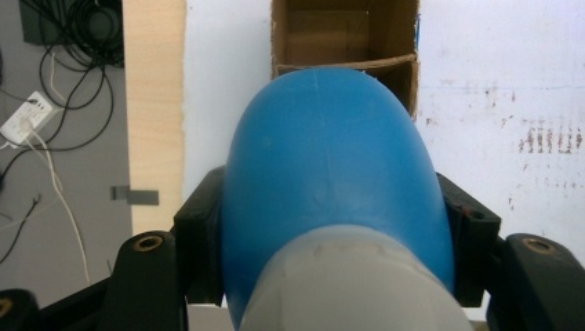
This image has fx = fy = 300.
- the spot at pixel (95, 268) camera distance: 47.2in
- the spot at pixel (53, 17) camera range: 41.0in
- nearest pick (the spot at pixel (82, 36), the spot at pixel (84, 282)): the spot at pixel (82, 36)
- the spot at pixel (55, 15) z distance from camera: 40.9in
